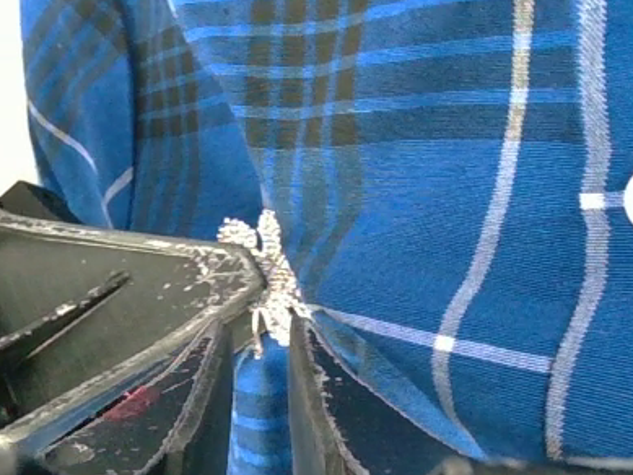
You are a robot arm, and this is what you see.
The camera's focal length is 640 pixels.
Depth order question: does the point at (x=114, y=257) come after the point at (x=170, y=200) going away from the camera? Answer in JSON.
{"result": false}
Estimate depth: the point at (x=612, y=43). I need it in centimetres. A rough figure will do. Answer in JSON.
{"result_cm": 10}
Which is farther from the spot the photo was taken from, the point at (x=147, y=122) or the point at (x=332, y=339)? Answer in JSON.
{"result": "point at (x=147, y=122)"}
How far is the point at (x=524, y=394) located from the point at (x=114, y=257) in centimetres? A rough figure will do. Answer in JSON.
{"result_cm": 10}
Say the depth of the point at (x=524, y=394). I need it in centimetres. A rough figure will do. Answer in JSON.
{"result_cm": 11}
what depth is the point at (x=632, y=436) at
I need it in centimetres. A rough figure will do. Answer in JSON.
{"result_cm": 10}
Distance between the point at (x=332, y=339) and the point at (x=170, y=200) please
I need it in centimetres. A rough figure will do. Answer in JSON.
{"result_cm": 10}
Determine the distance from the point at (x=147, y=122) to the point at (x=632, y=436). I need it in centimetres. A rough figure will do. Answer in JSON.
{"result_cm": 19}
